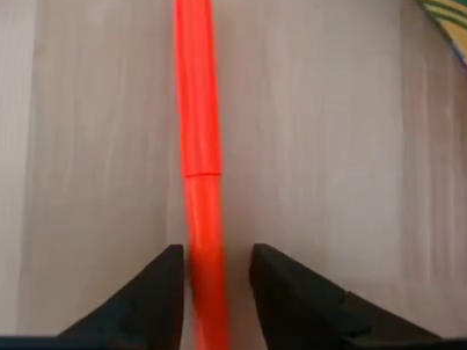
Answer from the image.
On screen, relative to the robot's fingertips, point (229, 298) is lower.
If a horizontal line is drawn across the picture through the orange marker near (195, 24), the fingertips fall below it.
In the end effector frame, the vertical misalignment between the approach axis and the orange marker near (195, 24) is 62mm up.
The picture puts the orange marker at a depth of 95mm.
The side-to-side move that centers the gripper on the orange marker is 7mm to the left.
